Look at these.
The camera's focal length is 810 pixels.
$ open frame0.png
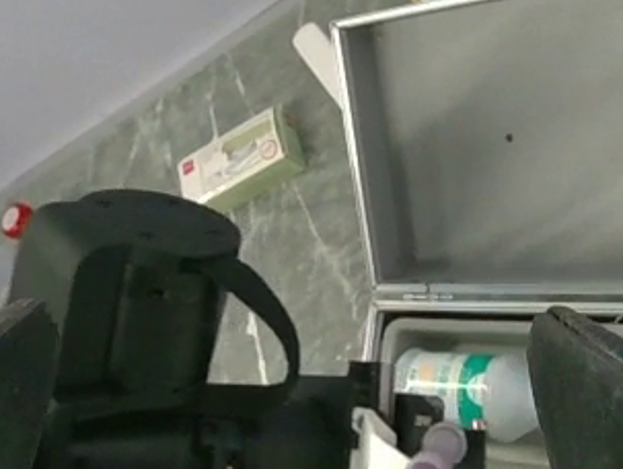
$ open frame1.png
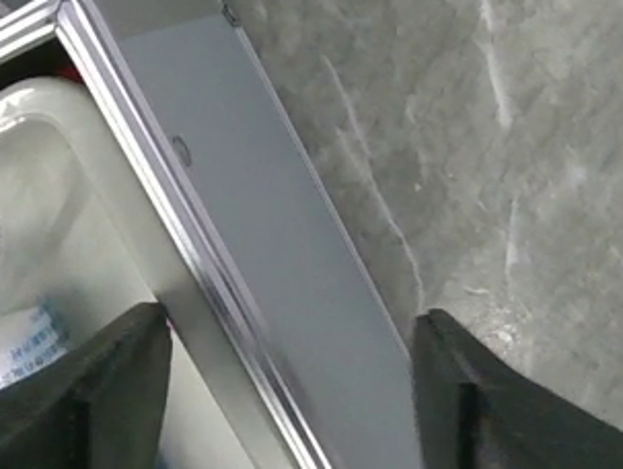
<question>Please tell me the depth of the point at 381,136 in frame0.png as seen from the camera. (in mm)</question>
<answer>480 millimetres</answer>
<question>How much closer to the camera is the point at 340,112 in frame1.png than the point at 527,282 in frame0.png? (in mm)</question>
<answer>187 millimetres</answer>
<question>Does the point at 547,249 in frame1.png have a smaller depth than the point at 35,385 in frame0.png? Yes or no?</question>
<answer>No</answer>
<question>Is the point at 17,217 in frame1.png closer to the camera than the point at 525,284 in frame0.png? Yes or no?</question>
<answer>Yes</answer>
